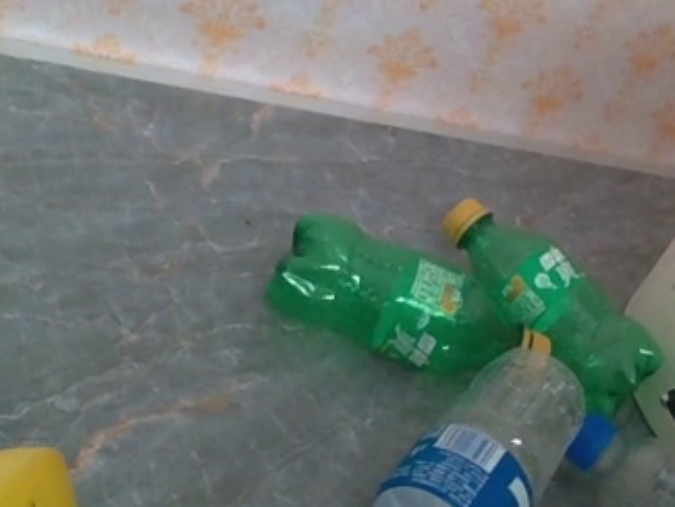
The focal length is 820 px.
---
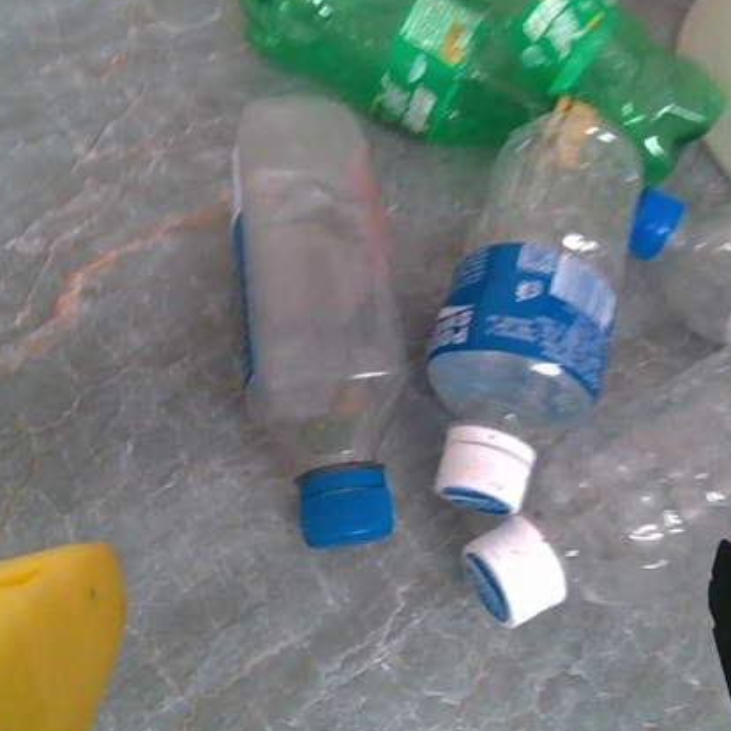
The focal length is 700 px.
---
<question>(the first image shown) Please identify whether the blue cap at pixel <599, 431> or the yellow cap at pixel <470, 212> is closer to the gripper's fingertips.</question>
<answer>blue cap</answer>
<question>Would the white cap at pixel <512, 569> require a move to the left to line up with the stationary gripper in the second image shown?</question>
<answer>Yes</answer>
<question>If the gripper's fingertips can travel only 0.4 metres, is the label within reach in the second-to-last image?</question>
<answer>Yes</answer>
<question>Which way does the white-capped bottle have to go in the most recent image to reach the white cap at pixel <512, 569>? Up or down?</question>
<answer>down</answer>
